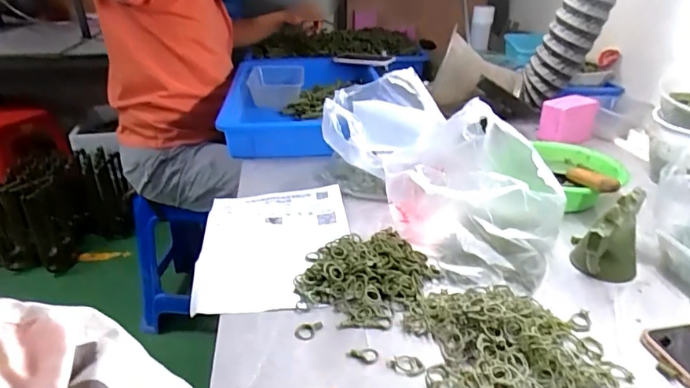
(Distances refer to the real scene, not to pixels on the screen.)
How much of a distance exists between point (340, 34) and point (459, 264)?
3.844 ft

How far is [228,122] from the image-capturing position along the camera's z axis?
952mm

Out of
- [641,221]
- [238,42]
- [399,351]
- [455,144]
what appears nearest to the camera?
[399,351]

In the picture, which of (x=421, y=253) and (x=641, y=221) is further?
(x=641, y=221)

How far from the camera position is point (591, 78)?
3.964 feet

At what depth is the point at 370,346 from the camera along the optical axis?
20.38 inches

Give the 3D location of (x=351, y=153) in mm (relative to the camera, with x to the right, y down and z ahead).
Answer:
(10, -64, 767)

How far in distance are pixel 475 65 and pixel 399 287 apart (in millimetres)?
687

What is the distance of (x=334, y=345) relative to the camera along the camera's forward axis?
51.9 centimetres

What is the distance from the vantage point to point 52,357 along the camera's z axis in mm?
255

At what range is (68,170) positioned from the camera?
2.12 m

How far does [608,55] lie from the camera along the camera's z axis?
1.17 meters

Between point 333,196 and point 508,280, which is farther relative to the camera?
point 333,196

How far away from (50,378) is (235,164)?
97.6cm

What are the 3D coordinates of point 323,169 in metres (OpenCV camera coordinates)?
(-0.042, -0.047, 0.922)

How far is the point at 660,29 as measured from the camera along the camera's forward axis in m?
1.06

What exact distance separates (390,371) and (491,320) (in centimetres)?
12.2

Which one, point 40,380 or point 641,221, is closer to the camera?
point 40,380

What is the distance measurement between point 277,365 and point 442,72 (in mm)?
897

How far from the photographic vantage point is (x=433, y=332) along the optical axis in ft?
1.74

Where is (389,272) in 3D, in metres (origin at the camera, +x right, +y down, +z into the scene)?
(0.055, 0.097, 0.593)

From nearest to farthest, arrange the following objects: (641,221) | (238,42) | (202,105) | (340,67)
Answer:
(641,221)
(202,105)
(340,67)
(238,42)

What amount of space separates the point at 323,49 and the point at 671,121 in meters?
1.11
